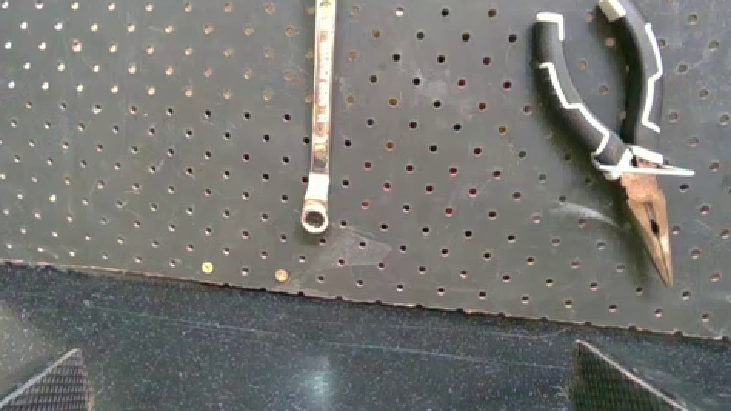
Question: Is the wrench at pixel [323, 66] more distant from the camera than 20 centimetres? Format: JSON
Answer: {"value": true}

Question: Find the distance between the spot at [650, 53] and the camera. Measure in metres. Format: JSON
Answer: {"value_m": 0.282}

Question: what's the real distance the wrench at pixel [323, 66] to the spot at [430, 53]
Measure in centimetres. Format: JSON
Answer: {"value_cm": 6.2}

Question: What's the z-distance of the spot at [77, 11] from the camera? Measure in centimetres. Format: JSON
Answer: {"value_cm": 29.8}

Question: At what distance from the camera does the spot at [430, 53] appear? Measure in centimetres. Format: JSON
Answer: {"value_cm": 29.3}

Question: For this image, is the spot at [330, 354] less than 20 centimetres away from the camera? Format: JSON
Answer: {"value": false}

